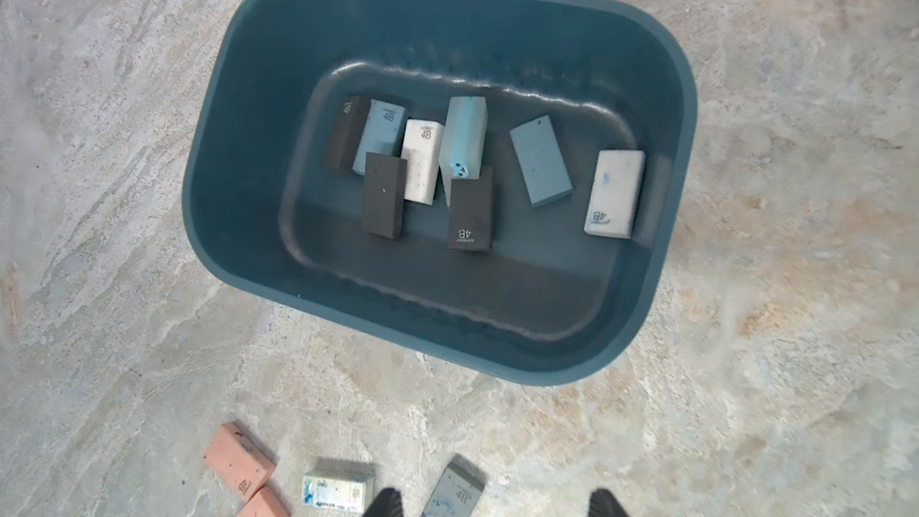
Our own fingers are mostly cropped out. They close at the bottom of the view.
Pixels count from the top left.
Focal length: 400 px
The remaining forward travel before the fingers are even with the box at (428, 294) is 15.8 cm.
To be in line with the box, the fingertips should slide 4.5 cm left.
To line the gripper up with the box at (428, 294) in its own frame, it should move 4.5 cm left and 3.1 cm down.
